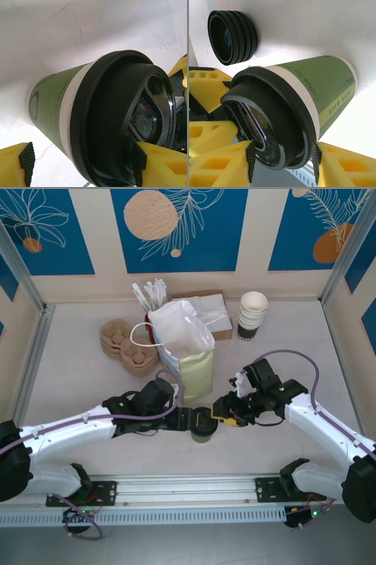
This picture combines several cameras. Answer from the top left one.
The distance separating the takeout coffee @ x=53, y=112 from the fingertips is 3.3 cm.
